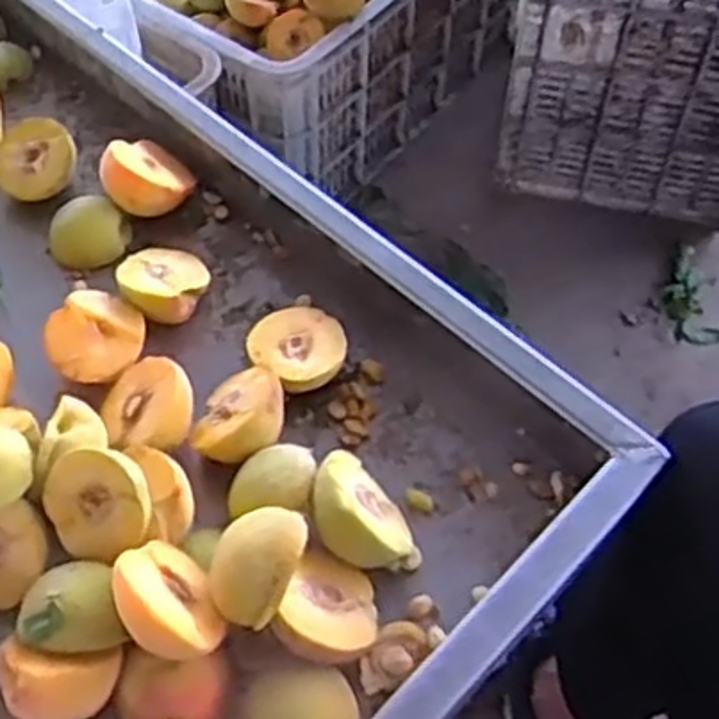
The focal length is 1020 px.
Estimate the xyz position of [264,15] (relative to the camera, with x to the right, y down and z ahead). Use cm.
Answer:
(-10.0, -37.0, 104.9)

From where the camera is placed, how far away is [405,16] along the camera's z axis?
112.0cm

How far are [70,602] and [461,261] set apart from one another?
0.784 m

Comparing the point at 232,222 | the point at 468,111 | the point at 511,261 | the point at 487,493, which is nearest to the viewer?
the point at 487,493

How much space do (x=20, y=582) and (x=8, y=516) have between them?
3.5cm

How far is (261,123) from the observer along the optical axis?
108.3 centimetres

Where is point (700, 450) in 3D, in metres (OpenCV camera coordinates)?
(0.179, 0.045, 0.580)

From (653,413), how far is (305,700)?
70.2cm

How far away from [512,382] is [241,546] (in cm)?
19.3

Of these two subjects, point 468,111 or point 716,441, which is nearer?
point 716,441

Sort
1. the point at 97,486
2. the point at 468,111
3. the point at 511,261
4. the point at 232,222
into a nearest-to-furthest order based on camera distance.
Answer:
the point at 97,486, the point at 232,222, the point at 511,261, the point at 468,111

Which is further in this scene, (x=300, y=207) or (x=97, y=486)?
(x=300, y=207)

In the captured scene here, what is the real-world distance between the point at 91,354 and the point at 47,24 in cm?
31.4

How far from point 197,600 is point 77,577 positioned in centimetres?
6.1

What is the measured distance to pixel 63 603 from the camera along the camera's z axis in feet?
1.663

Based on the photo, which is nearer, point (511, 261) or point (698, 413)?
point (698, 413)

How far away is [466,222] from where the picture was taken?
123.7cm

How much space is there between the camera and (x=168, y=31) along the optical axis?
1.013m

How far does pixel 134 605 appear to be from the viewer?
49.5 centimetres

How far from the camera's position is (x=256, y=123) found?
3.558 feet

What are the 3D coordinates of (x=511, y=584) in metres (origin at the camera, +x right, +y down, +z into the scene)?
(0.073, 0.108, 0.541)

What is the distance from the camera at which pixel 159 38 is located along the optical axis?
1.016 meters

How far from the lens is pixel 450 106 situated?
4.452ft
